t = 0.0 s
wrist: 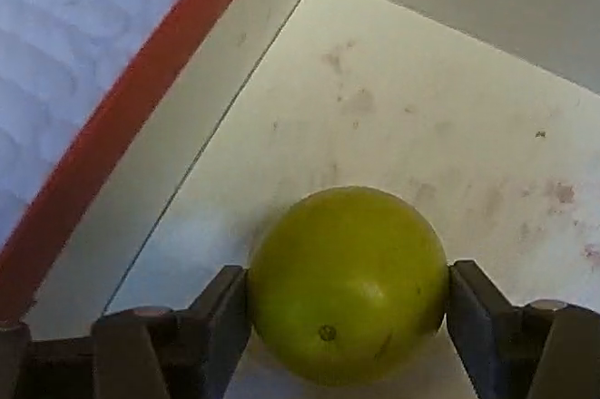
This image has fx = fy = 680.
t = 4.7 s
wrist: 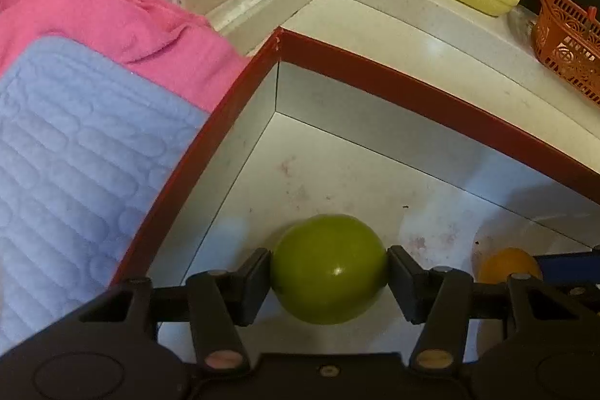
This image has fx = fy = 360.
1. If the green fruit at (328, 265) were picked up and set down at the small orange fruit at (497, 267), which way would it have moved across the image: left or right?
right
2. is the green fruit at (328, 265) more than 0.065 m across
No.
